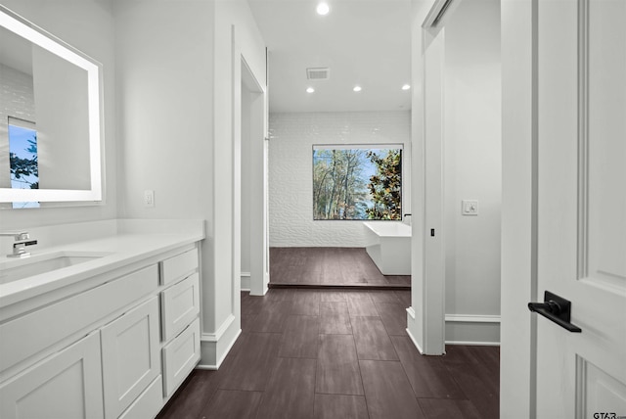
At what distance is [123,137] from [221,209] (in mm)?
826

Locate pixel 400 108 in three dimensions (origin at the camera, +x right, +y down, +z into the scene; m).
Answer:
(1.87, -2.16, 6.05)

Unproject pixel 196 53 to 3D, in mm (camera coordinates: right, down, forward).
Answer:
(-781, -1042, 1896)

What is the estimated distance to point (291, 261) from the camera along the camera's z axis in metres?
4.91

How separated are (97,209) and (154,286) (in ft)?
2.64

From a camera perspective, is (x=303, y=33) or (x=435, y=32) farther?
(x=303, y=33)

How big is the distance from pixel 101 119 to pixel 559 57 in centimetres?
229

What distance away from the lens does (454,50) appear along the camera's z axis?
2.24 metres

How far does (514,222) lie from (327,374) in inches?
58.8

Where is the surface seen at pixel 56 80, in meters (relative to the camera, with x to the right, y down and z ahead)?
(-1.42, -0.71, 1.57)

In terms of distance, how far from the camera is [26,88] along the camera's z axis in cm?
140

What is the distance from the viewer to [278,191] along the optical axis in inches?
251

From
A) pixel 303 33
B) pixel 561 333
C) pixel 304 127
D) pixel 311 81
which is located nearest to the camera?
pixel 561 333

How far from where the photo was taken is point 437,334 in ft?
6.86

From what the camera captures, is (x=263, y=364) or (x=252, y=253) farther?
(x=252, y=253)

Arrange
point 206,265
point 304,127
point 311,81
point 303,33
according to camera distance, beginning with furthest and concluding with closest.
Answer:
point 304,127
point 311,81
point 303,33
point 206,265

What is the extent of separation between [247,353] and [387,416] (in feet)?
3.50

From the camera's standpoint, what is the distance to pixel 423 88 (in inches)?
82.5

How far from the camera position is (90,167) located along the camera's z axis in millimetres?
1776

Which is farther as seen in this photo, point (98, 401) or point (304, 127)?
point (304, 127)

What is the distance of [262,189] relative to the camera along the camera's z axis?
11.0 ft

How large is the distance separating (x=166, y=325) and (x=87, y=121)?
1.33 m

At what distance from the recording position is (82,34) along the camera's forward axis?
173 centimetres
